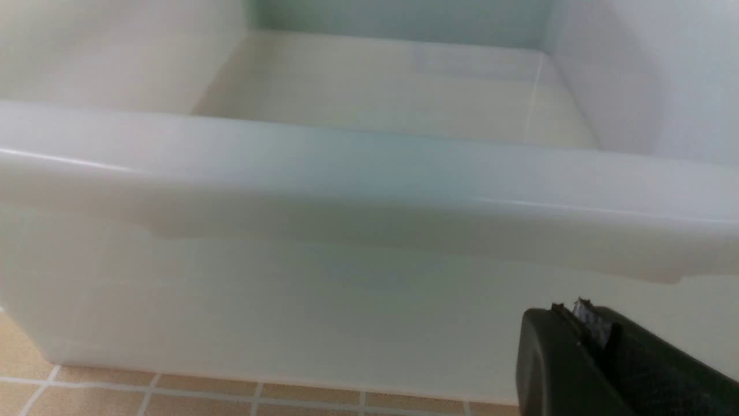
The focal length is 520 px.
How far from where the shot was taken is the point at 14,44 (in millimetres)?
224

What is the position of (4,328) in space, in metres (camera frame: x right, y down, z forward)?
(-0.175, 0.054, 0.249)

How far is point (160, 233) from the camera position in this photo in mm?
142

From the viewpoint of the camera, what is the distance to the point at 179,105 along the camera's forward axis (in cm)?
40.6

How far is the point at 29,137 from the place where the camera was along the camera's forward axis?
13.7 cm

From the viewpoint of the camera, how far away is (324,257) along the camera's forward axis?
157mm

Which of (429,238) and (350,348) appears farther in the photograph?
(350,348)

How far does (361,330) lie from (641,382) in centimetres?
11.7

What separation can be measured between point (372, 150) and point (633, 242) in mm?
70

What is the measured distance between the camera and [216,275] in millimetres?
172

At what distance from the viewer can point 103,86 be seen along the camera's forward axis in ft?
0.972

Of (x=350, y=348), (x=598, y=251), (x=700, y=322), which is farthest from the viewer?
(x=350, y=348)

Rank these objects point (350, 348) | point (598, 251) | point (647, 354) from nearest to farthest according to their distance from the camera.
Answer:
point (647, 354) → point (598, 251) → point (350, 348)

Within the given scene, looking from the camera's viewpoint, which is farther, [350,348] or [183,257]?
[350,348]

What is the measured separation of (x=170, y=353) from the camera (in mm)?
222

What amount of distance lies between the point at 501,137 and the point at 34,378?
13.93 inches

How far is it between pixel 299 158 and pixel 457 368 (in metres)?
0.121

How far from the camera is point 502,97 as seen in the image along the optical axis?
48.6cm

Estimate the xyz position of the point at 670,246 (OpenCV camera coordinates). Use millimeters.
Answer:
(73, 8, 129)

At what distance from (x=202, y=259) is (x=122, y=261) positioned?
0.096 feet

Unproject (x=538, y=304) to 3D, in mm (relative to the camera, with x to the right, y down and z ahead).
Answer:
(53, 29, 166)

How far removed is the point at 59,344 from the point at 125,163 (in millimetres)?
136

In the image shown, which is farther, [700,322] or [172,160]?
[700,322]
